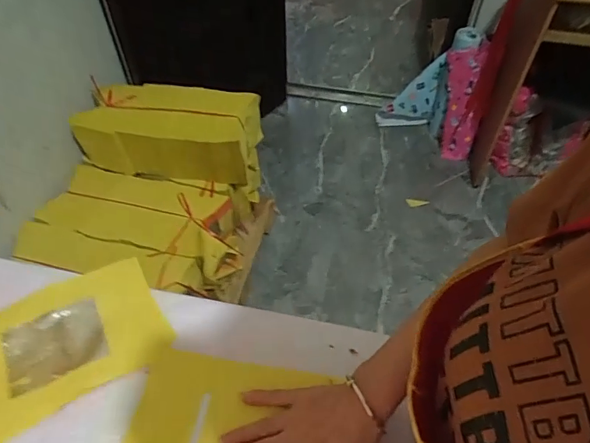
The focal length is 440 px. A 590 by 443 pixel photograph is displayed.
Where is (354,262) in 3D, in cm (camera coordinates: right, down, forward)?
(23.0, 15.5, 169.3)

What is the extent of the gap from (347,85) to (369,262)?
47.97 inches

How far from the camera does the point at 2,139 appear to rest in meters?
1.170

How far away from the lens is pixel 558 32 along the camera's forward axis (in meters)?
1.436

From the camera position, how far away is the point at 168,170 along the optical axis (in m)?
1.314

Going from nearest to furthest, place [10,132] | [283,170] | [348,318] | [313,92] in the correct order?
[10,132], [348,318], [283,170], [313,92]

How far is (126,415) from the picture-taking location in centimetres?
47.0

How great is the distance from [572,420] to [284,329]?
37.3 cm

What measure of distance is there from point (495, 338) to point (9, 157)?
51.97 inches

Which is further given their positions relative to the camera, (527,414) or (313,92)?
(313,92)

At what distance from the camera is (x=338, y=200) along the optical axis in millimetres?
1907

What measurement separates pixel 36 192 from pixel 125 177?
24.3 cm

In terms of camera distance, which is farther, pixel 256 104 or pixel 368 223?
pixel 368 223

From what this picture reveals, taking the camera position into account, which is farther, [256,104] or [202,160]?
[256,104]

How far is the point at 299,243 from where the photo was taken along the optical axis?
1733mm

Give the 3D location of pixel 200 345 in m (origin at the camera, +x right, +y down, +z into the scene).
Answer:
(-0.110, 0.143, 0.512)

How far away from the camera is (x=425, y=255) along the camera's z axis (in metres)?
1.723

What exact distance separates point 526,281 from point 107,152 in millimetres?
1318

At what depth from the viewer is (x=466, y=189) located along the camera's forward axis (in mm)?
1956

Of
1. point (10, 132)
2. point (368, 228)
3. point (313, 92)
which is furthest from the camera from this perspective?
point (313, 92)

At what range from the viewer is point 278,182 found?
6.312 feet

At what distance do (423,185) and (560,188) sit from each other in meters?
1.689

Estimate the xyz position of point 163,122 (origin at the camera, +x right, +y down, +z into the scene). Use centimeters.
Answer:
(-37.2, -28.2, 125.5)
